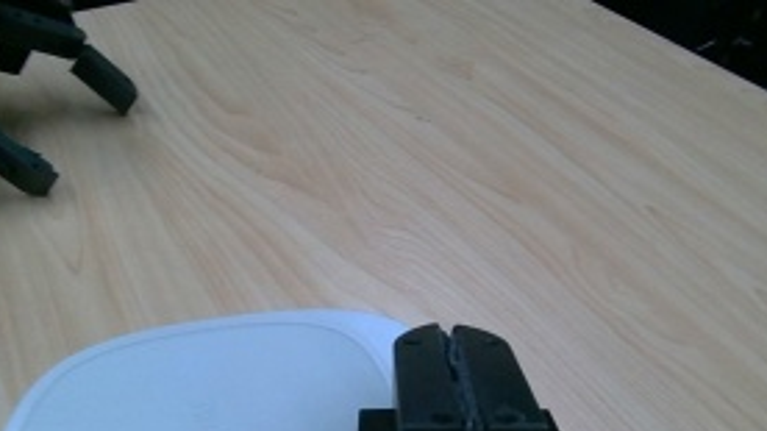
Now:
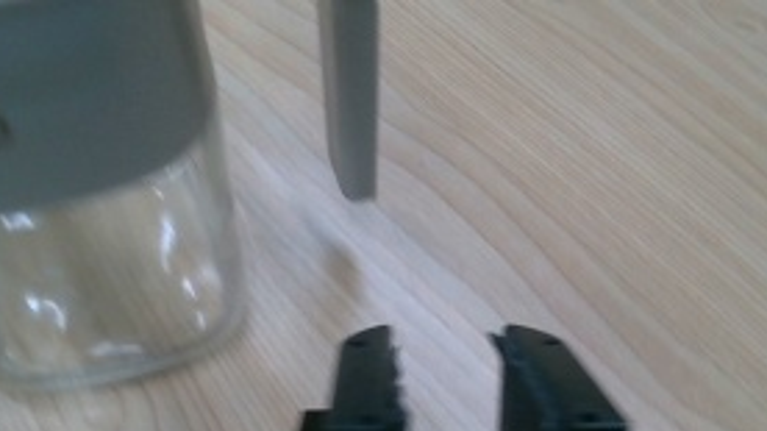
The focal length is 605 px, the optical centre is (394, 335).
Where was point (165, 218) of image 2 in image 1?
out of view
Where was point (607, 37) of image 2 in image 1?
[729, 385]
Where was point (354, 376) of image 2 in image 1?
on the gripper
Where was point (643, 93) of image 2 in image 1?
out of view
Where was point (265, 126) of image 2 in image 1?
out of view
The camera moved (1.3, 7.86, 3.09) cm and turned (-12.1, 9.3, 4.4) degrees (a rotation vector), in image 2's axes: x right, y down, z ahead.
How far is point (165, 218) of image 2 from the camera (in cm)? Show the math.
Same point in image 1: out of view, so can't triangulate
Depth by eye ~ 17.6 cm
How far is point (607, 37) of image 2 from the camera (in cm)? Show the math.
Same point in image 1: (729, 385)
Lens distortion: small
Without the rotation = (729, 385) rotated by (12.1, -9.3, -4.4) degrees = (610, 237)
Parallax in y = 237 - 37 = 200 px
Pixels from centre = 237 - 335 = -98 px
Depth = (focal length * move down - pixels from centre * move ahead) / parallax = (605 * 7.86 - (-98) * 3.09) / 200 = (4755.3 - (-302.82)) / 200 = 5058.12 / 200 = 25.3 cm
